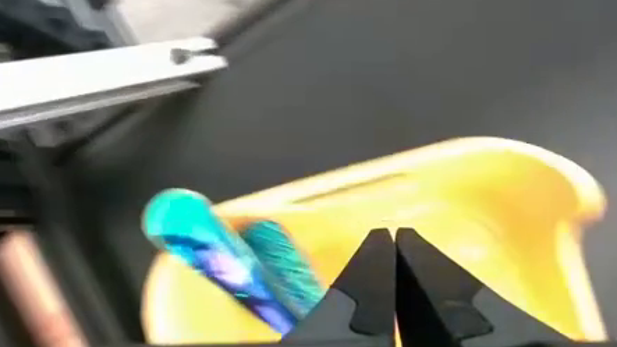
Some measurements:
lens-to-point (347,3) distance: 22.6 cm
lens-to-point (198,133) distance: 23.7 cm
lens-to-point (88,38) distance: 26.9 cm
